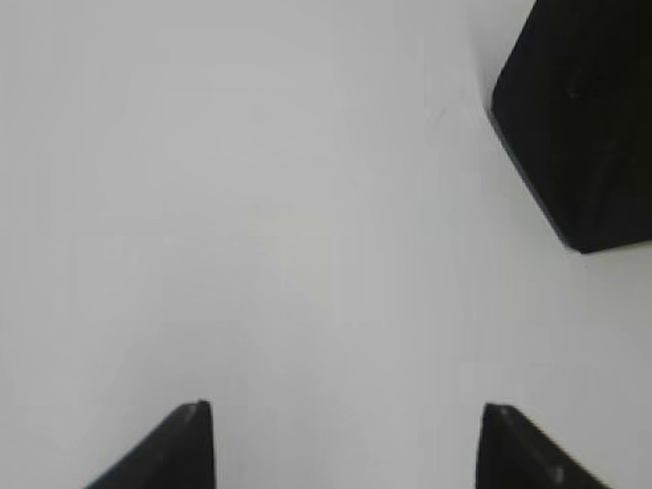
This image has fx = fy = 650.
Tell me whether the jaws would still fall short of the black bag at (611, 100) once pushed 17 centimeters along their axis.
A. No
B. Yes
B
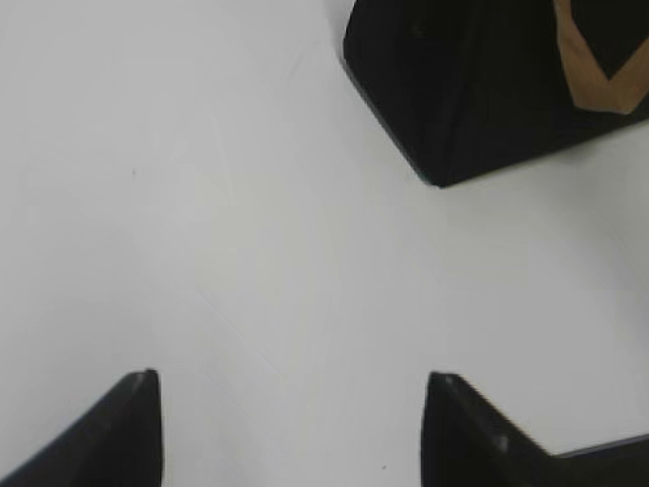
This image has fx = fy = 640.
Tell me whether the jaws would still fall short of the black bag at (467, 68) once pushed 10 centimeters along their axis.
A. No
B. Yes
B
